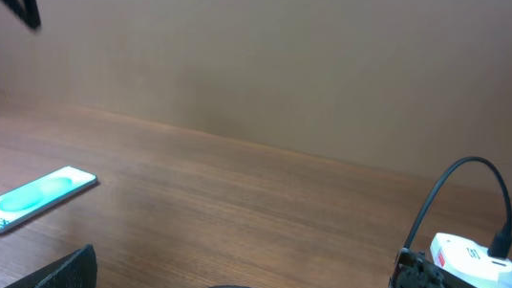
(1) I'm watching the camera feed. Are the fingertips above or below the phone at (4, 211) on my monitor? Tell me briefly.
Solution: The fingertips appear below the phone at (4, 211) in the photo.
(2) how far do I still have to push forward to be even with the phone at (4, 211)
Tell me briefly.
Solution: Estimated 23.5 cm.
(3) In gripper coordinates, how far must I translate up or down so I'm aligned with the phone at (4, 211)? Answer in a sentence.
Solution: Move 14.9 cm down.
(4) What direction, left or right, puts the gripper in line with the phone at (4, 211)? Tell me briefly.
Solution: Easy: left.
